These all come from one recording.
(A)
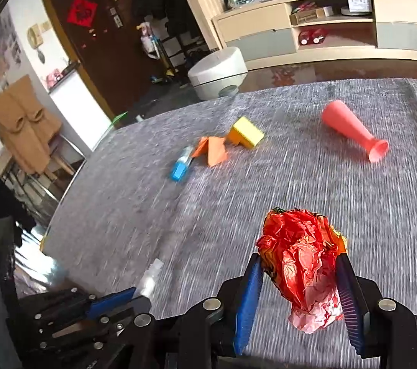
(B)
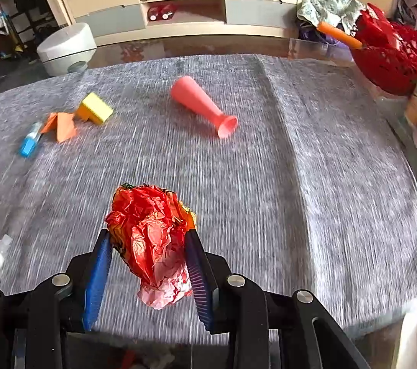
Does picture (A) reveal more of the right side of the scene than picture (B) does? no
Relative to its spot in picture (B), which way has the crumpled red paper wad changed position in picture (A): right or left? right
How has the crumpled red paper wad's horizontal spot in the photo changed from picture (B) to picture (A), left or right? right
